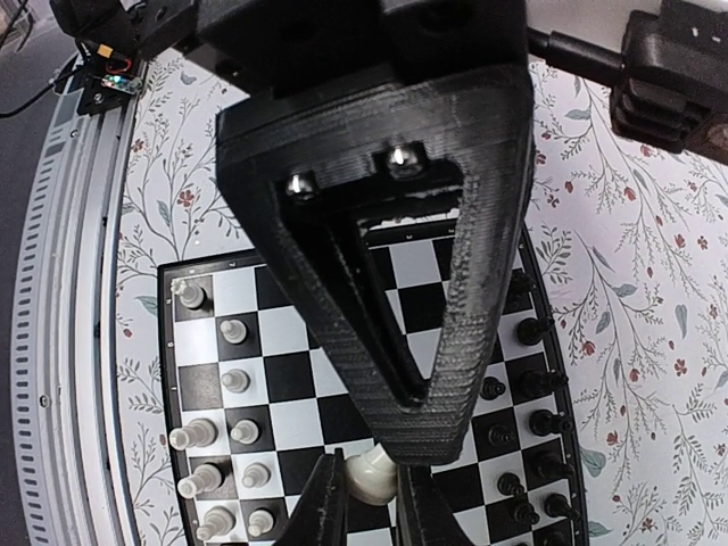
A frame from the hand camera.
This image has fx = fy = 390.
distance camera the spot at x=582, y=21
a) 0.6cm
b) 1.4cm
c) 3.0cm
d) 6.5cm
d)
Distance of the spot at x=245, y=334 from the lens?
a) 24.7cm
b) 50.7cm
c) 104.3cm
a)
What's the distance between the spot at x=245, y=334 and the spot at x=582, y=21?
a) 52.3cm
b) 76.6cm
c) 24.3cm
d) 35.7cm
c)
